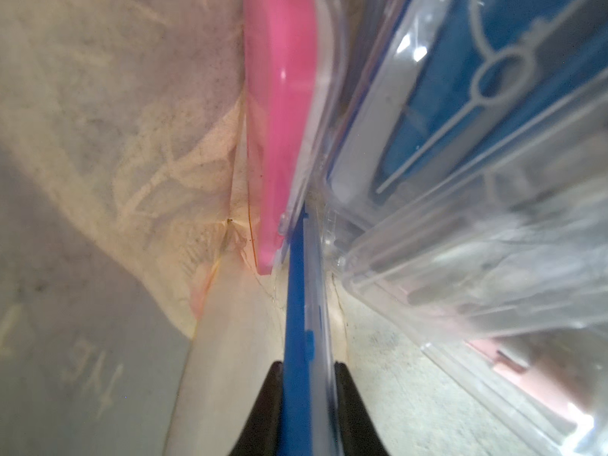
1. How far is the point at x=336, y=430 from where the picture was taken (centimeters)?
7.2 centimeters
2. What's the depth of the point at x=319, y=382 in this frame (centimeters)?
7.4 centimeters
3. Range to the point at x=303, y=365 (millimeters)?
74 millimeters
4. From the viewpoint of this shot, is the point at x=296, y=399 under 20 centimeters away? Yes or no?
Yes
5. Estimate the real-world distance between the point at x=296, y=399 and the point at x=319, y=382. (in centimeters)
0.8 centimeters
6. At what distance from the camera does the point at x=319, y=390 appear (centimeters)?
7.2 centimeters
